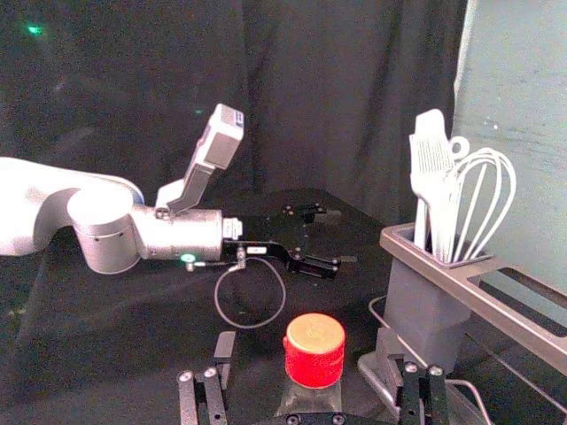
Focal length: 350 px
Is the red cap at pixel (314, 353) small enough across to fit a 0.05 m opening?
yes
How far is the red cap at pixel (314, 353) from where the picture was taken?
The red cap at pixel (314, 353) is at a depth of 159 mm.
